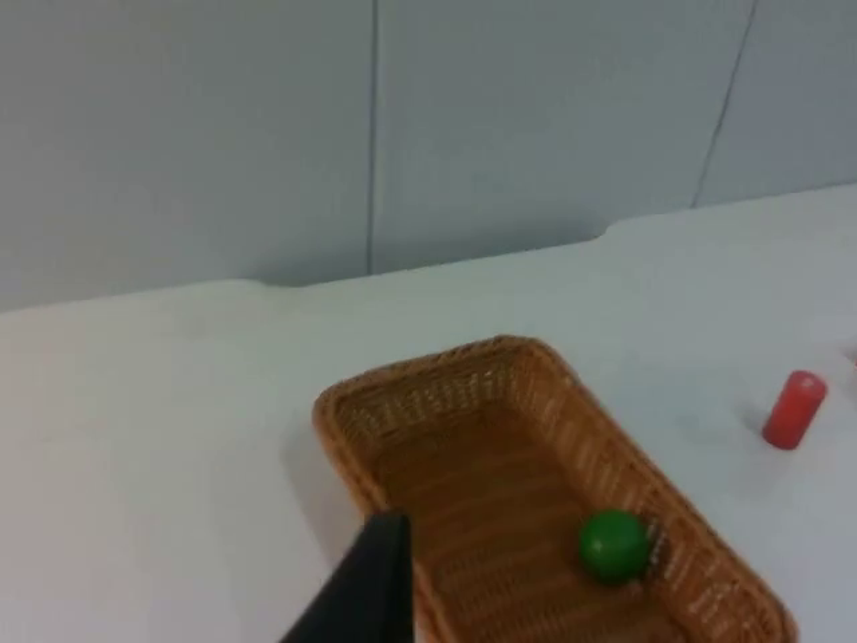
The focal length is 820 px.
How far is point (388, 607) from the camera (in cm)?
12.9
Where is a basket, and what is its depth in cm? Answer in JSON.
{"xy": [441, 363], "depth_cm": 61.8}
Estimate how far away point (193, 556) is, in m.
0.524
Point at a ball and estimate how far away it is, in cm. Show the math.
Position in the image: (615, 545)
Opposite edges: (615, 509), (615, 583)
Apparent span = 583 − 509 = 74 px
True span ≈ 4.5 cm
Depth = focal length × true span ÷ apparent span = 820 × 4.5 ÷ 74 = 49.9 cm
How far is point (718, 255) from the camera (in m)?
0.904
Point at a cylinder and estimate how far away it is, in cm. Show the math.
Position in the image: (793, 407)
Opposite edges: (775, 447), (813, 374)
Apparent span = √((813 − 775)² + (447 − 374)²) = 82 px
True span ≈ 6.8 cm
Depth = focal length × true span ÷ apparent span = 820 × 6.8 ÷ 82 = 68.0 cm
